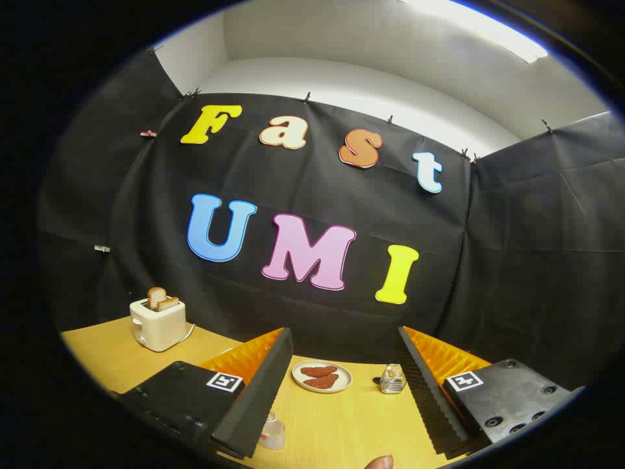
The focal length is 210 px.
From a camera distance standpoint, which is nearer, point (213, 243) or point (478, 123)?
point (213, 243)

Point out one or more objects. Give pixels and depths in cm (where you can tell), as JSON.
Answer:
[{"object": "toaster", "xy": [158, 324]}, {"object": "small wire basket", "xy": [392, 380]}, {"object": "plate", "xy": [321, 377], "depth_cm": 52.1}, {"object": "bench", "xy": [343, 423]}]

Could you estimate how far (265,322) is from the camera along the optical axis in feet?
2.661

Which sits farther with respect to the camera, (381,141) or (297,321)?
(381,141)

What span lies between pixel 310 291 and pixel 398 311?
397 millimetres

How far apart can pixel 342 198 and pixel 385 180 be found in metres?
0.234

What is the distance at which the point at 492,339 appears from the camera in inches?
20.59

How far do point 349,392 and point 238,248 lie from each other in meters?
0.737

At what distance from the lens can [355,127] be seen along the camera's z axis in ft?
3.184

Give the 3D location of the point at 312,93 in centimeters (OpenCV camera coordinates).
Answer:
(-5.4, -104.2, 109.4)

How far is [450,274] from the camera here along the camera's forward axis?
845 millimetres

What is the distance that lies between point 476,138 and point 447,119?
0.281m

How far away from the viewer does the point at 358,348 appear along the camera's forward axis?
79.3 centimetres

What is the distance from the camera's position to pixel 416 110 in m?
1.125

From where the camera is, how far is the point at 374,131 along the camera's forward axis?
0.970 meters

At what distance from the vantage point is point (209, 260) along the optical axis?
0.851 meters

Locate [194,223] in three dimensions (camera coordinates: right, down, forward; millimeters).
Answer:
(-543, -60, 874)

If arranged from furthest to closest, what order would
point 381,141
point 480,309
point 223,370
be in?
point 381,141, point 480,309, point 223,370
